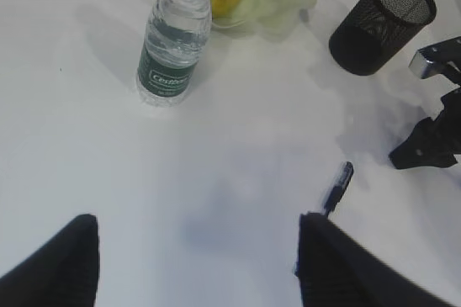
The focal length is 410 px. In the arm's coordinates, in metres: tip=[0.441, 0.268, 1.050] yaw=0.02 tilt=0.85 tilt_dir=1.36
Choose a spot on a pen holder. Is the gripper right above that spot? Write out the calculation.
Pen holder: pixel (382, 21)
Going straight down, the gripper lands at: (113, 306)
Error right in the picture ~ 0.271 m
Error up in the picture ~ 0.305 m
Picture right, in the arm's axes = (cos(yaw), sin(yaw)) = (cos(0.02), sin(0.02)) = (1.000, 0.020)
Picture up, in the arm's axes = (-sin(yaw), cos(yaw)) = (-0.020, 1.000)
Move = error right * picture right + error up * picture up = 0.271 * (1.000, 0.020) + 0.305 * (-0.020, 1.000) = (0.265, 0.310) m
Target = tip + move = (0.441, 0.268) + (0.265, 0.310) = (0.706, 0.578) m
Length of the move = sqrt(0.265**2 + 0.310**2) = 0.408 m
Lined up (within 0.02 m)? 0.408 >= 0.02, so no
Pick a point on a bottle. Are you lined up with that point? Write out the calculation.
Bottle: pixel (173, 34)
Going straight down, the gripper lands at: (113, 306)
Error right in the picture ~ 0.022 m
Error up in the picture ~ 0.215 m
Picture right, in the arm's axes = (cos(yaw), sin(yaw)) = (cos(0.02), sin(0.02)) = (1.000, 0.020)
Picture up, in the arm's axes = (-sin(yaw), cos(yaw)) = (-0.020, 1.000)
Move = error right * picture right + error up * picture up = 0.022 * (1.000, 0.020) + 0.215 * (-0.020, 1.000) = (0.018, 0.215) m
Target = tip + move = (0.441, 0.268) + (0.018, 0.215) = (0.459, 0.483) m
Length of the move = sqrt(0.018**2 + 0.215**2) = 0.216 m
Lined up (within 0.02 m)? 0.216 >= 0.02, so no
